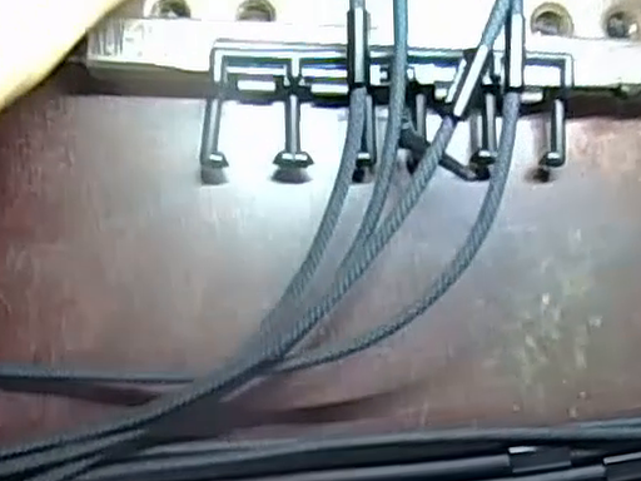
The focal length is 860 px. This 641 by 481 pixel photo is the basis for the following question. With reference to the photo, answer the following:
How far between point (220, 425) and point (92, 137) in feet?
0.313

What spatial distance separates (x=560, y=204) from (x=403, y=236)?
2.03 inches

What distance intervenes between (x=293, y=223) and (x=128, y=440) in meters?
0.081

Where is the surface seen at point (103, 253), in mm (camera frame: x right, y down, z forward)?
(-66, 4, 263)

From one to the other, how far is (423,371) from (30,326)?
119 millimetres

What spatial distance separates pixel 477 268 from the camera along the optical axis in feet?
0.884

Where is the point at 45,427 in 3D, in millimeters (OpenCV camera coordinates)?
(-81, 55, 255)

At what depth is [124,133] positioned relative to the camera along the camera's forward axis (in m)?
0.266

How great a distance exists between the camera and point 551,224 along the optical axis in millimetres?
273

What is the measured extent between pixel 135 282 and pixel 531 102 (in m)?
0.134

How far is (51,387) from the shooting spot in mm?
258

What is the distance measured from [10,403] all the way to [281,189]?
103 mm

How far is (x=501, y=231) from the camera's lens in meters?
0.271

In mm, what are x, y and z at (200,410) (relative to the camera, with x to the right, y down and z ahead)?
(-35, 50, 253)

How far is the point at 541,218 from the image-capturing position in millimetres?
273

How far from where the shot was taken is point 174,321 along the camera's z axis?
0.864ft

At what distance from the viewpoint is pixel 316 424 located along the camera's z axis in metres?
0.262

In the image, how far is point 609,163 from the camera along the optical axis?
0.277m

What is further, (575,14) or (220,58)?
(575,14)
